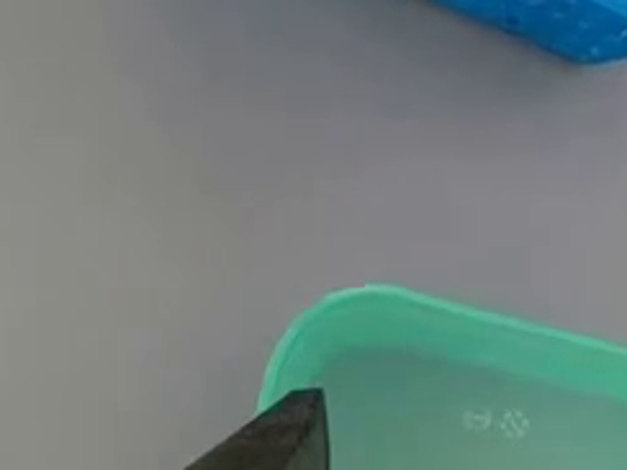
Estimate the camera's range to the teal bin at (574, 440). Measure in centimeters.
In this image, the depth of the teal bin at (574, 440) is roughly 20.7 cm.
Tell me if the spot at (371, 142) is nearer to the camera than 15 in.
yes
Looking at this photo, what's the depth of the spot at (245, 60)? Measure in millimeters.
The camera is separated from the spot at (245, 60) by 221 mm.
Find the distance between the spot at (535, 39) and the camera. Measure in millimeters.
The spot at (535, 39) has a depth from the camera of 217 mm.
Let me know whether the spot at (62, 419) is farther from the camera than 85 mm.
yes
